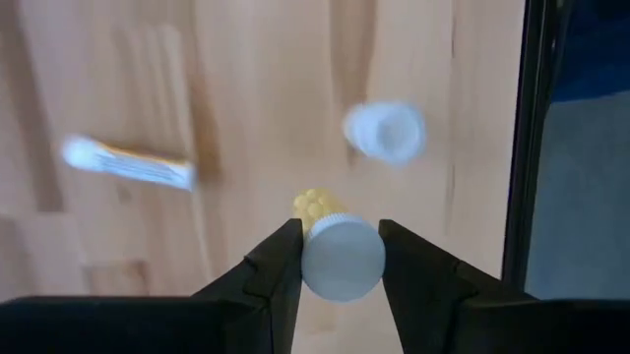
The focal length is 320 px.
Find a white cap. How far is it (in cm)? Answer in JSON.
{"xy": [345, 246], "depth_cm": 9.3}
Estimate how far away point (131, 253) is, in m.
0.227
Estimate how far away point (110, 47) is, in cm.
19.3
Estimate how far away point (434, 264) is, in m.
0.072
